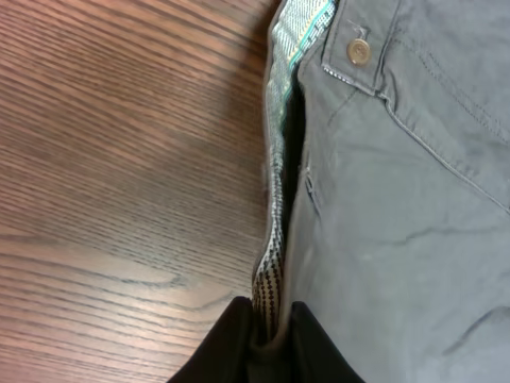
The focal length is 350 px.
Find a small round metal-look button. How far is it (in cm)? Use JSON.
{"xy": [358, 47], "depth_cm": 21.7}
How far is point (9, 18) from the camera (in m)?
0.181
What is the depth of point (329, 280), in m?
0.256
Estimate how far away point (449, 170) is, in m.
0.248
